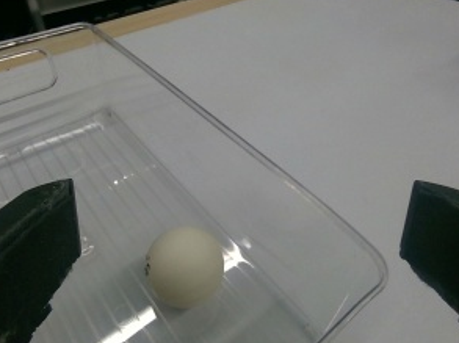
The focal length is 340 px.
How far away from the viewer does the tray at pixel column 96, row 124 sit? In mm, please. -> About 295 millimetres.
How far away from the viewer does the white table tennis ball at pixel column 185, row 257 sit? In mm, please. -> About 163 millimetres.
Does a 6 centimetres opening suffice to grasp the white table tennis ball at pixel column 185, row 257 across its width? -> yes
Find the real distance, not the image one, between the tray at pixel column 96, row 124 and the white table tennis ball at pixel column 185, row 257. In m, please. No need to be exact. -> ~0.18 metres
